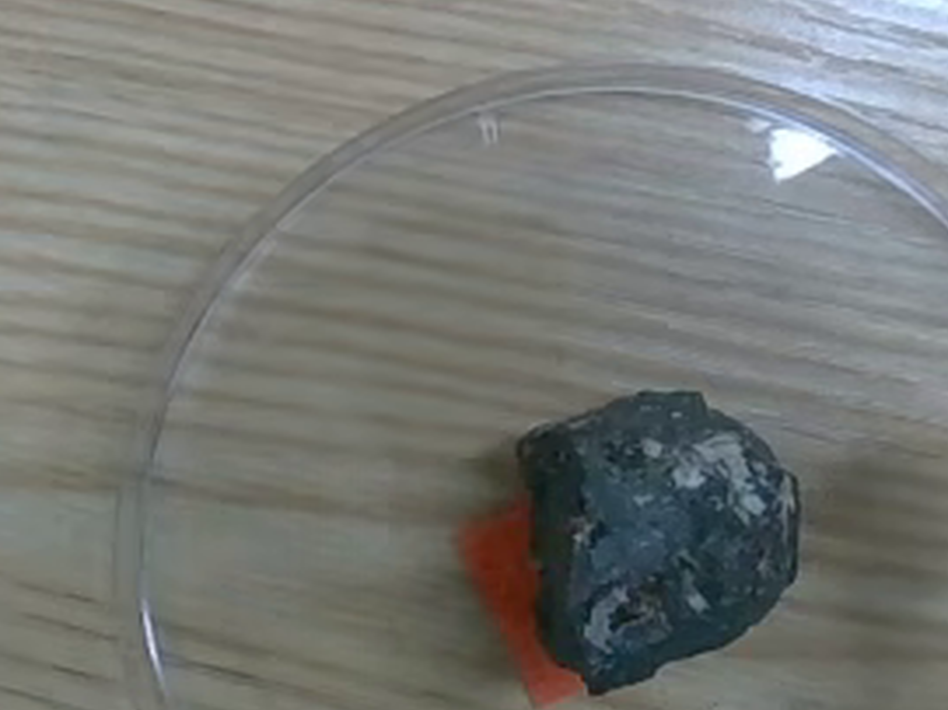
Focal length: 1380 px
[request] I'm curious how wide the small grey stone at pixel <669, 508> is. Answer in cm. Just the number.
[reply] 2.5
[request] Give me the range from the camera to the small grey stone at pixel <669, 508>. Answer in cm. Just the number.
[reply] 12.0
